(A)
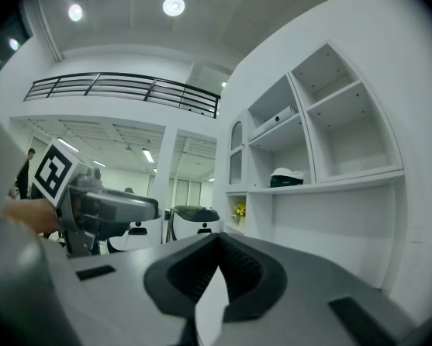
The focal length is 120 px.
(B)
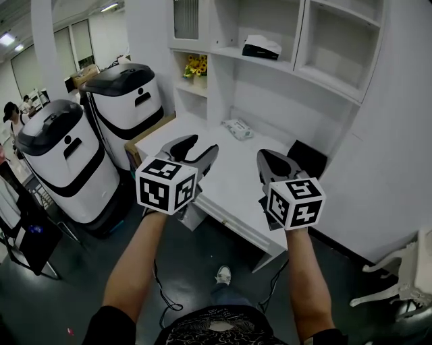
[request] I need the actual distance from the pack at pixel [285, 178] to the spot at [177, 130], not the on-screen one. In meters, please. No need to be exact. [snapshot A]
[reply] 2.0
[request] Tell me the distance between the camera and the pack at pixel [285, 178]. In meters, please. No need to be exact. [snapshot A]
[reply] 0.5
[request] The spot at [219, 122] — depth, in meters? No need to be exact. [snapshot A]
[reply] 2.2
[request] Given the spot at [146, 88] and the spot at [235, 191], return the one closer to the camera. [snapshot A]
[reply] spot at [235, 191]
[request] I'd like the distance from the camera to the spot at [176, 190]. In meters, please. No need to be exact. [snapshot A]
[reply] 5.3
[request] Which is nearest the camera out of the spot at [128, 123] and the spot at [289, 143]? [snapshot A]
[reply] spot at [289, 143]
